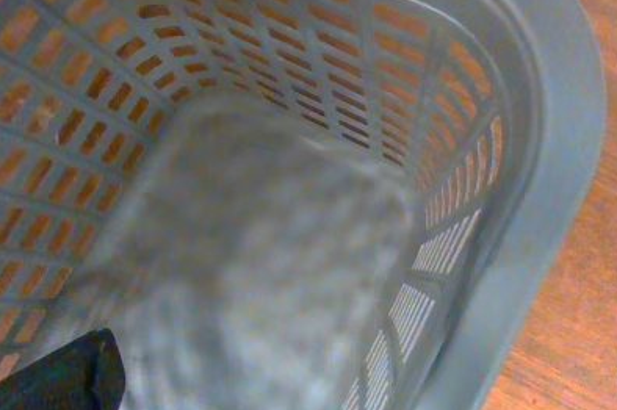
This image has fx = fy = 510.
### Say whether the arm needs to shift left or right to align with the grey basket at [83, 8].
left

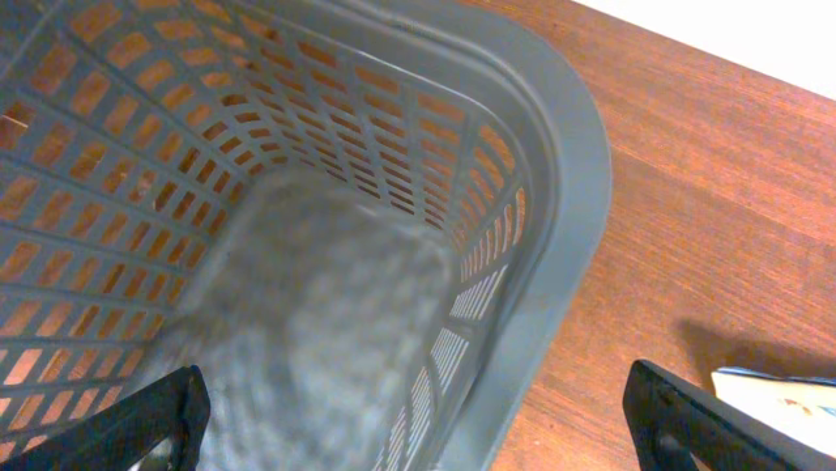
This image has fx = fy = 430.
### Say whether the arm needs to shift left or right to align with the grey plastic basket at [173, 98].
left

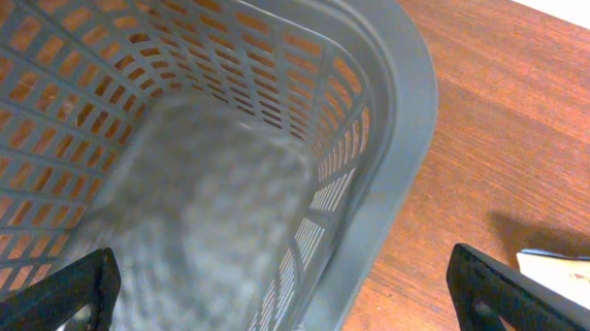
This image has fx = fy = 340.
### Say whether the arm needs to shift left or right to align with the grey plastic basket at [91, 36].
left

